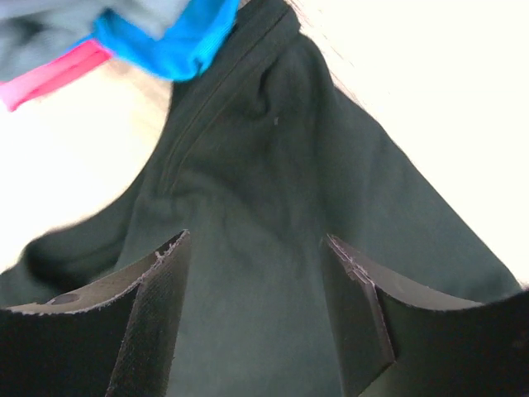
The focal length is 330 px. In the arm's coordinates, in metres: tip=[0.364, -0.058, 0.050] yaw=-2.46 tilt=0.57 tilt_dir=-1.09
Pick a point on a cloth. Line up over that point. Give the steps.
Cloth: pixel (267, 163)
Going straight down, the gripper lands at: (249, 210)
Gap right in the picture ≈ 0.010 m
Gap up in the picture ≈ 0.027 m
Picture right, in the arm's axes = (cos(yaw), sin(yaw)) = (cos(-2.46), sin(-2.46)) = (-0.777, -0.630)
Picture up, in the arm's axes = (-sin(yaw), cos(yaw)) = (0.630, -0.777)
Move = gap right * picture right + gap up * picture up = 0.010 * (-0.777, -0.630) + 0.027 * (0.630, -0.777) = (0.009, -0.027) m
Target = tip + move = (0.364, -0.058) + (0.009, -0.027) = (0.373, -0.085) m
Length of the move = sqrt(0.009^2 + (-0.027)^2) = 0.028 m
Lined up before the move (within 0.02 m)? 0.028 >= 0.02, so no
